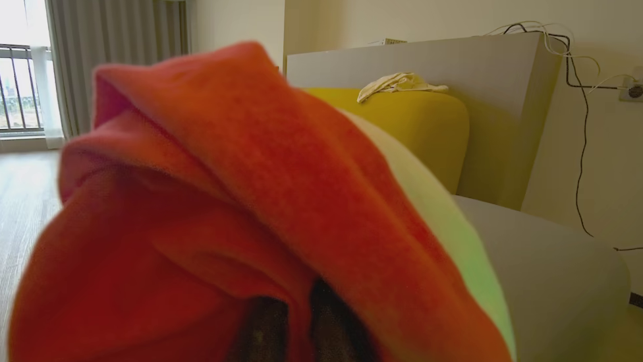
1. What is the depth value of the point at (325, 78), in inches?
69.0 inches.
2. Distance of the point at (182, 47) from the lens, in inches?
123.3 inches.
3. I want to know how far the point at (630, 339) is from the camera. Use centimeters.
101.5 centimeters.
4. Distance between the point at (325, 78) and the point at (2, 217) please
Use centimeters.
170.3 centimeters.
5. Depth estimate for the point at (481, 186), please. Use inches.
46.3 inches.
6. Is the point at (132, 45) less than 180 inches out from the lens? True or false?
True.
